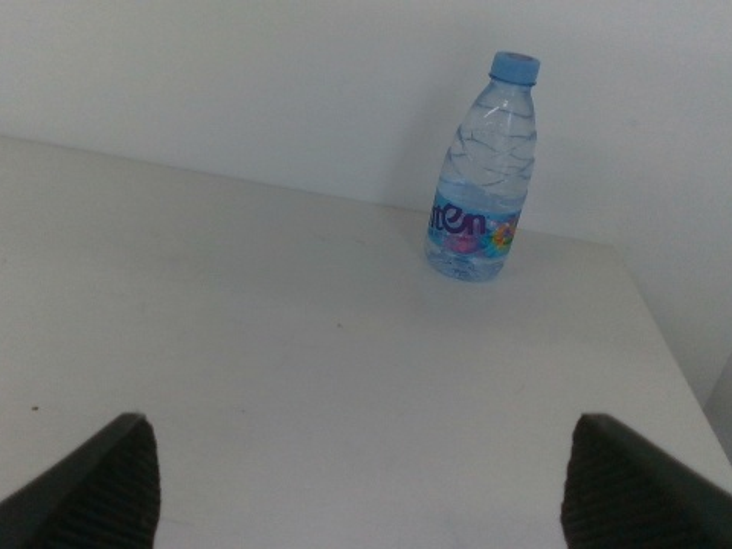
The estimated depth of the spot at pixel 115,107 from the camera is 62.9 cm.
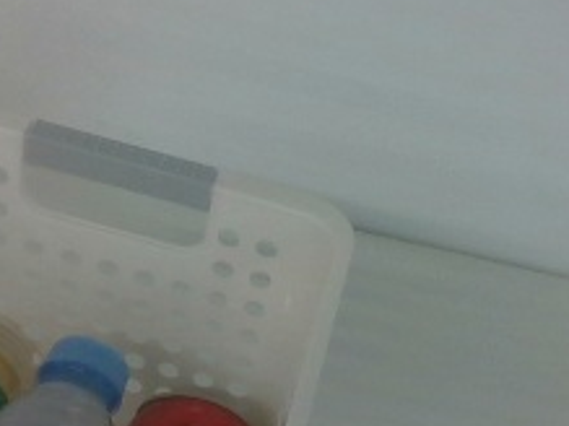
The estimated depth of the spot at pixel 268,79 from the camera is 60.9 cm.
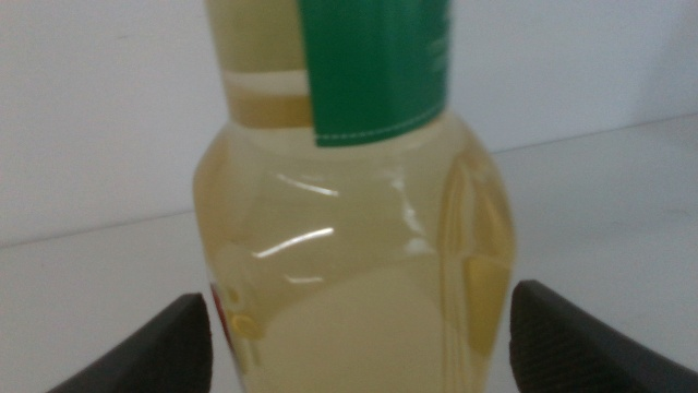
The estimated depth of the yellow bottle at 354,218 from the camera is 32.7 cm.
